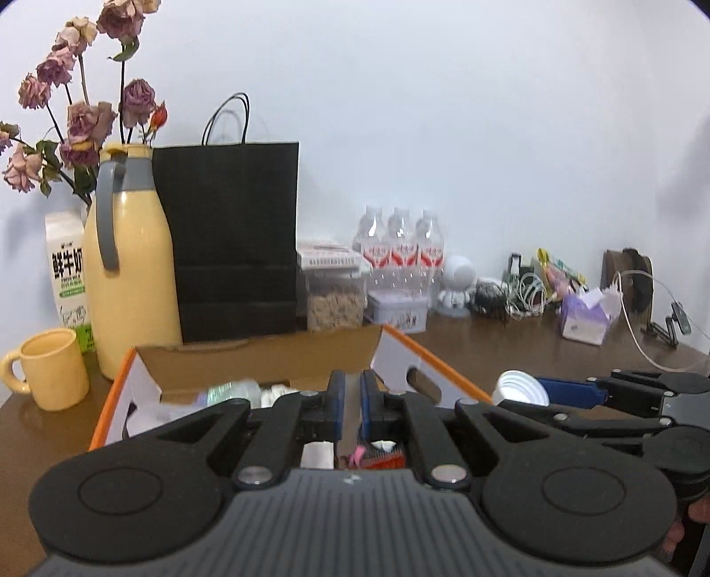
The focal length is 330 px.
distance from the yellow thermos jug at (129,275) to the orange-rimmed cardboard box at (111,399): 7.0 inches
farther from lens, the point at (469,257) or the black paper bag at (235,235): The point at (469,257)
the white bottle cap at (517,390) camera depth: 7.8 inches
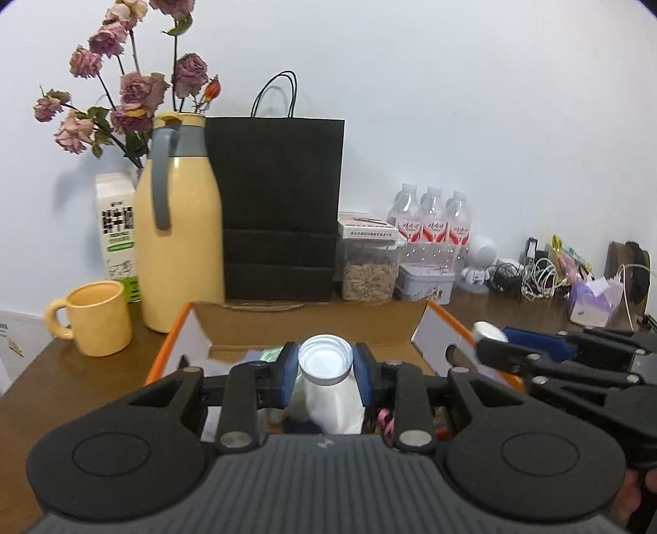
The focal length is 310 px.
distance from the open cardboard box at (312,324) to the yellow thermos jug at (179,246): 8.0 inches
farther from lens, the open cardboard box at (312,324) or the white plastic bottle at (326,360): The open cardboard box
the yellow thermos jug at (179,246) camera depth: 14.5 inches
